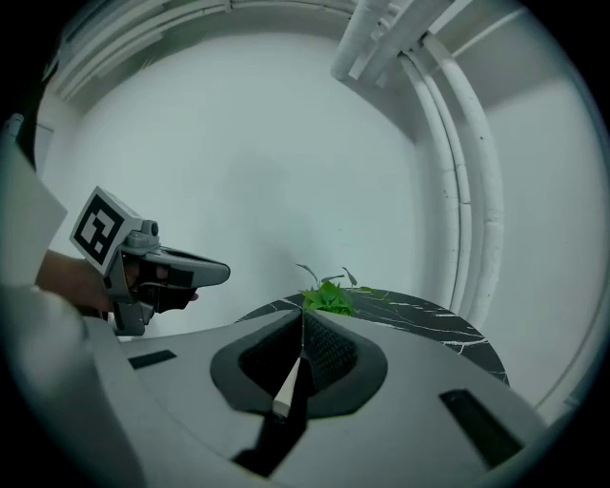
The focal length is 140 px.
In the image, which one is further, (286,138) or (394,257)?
(394,257)

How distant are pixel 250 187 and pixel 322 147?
40.2 cm

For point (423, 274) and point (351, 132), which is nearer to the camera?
point (351, 132)

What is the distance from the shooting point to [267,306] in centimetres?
58.1

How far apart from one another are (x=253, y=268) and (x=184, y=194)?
0.477 m

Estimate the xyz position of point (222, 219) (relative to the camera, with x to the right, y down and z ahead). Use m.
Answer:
(-0.366, -0.096, 0.586)

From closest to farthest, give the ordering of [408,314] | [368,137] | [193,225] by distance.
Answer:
[408,314] → [193,225] → [368,137]

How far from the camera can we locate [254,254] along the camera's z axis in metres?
0.625

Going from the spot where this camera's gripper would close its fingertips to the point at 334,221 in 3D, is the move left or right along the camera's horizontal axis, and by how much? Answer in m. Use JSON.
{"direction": "right", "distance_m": 0.147}

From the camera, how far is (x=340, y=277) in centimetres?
70.2

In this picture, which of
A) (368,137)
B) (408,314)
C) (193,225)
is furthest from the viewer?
(368,137)

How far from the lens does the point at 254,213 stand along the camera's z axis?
24.03 inches

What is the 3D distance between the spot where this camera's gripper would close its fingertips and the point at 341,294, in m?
0.267

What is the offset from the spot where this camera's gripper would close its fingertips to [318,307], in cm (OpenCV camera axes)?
(3.9, 10.0, 21.0)

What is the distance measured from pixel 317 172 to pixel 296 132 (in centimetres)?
22.8

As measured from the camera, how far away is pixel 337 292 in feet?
1.135

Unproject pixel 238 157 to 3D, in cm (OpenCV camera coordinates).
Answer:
(-30.2, -38.3, 57.1)

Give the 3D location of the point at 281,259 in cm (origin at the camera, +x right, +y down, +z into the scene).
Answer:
(-10.7, 8.4, 65.0)

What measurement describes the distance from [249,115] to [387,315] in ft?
3.432

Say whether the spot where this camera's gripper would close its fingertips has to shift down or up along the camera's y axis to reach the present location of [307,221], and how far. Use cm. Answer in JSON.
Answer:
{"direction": "up", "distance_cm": 14.4}

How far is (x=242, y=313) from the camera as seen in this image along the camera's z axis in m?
0.629

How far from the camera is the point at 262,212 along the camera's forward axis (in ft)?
2.025

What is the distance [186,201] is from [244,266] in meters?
0.411

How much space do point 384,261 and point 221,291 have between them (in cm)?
85.8

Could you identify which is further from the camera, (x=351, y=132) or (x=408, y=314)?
(x=351, y=132)

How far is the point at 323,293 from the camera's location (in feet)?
1.147

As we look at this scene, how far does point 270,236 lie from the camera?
633mm
